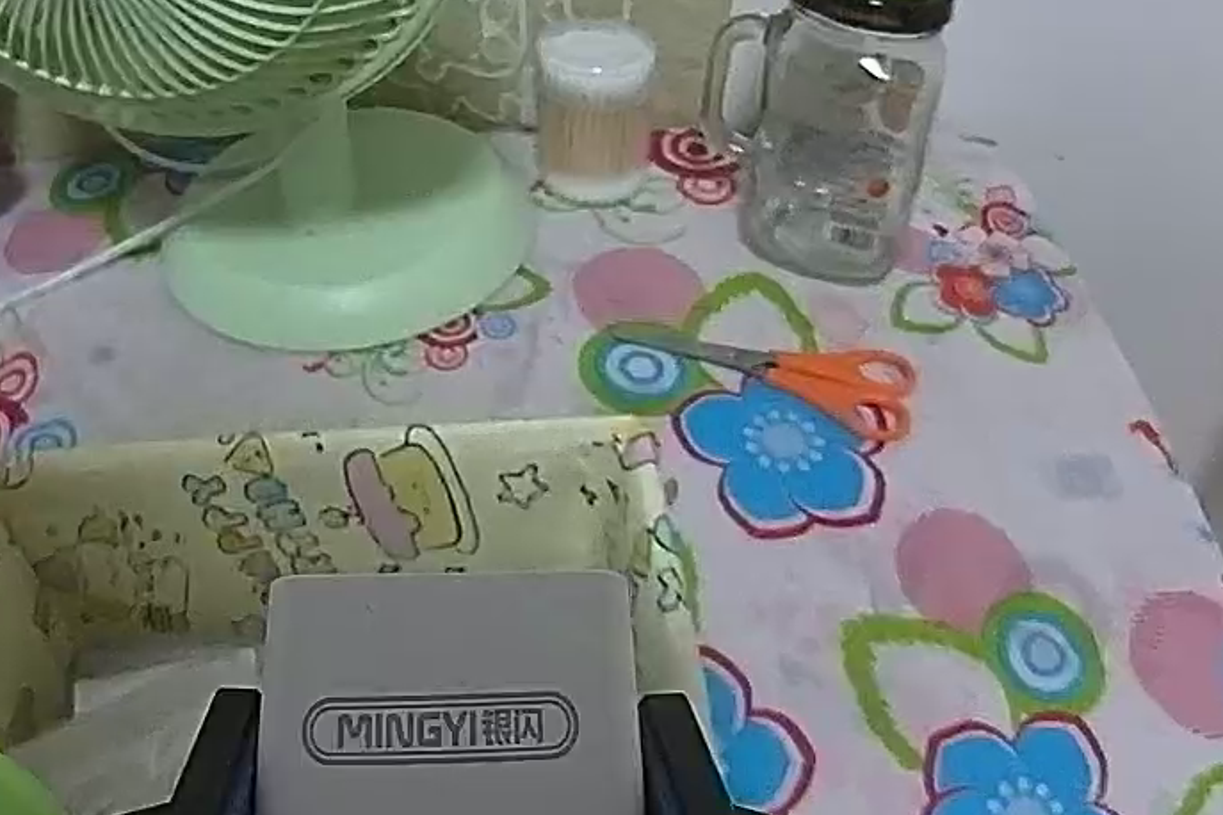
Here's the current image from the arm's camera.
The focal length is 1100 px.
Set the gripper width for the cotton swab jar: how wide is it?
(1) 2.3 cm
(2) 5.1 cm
2
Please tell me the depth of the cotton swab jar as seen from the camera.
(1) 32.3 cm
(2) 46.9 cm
2
